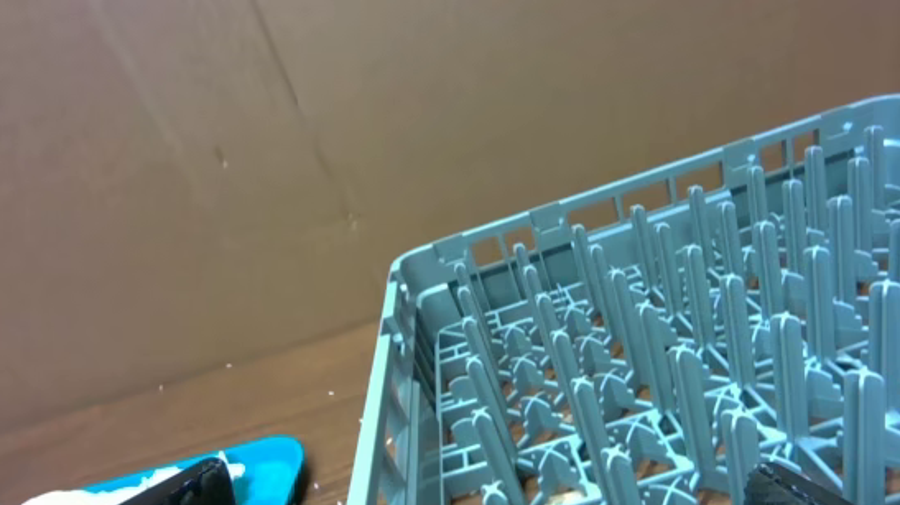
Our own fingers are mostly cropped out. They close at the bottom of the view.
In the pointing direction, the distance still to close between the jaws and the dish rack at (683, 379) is 16 cm.
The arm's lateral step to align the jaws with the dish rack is 10 cm right.
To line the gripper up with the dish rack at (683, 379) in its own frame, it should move 10 cm right and 8 cm down.
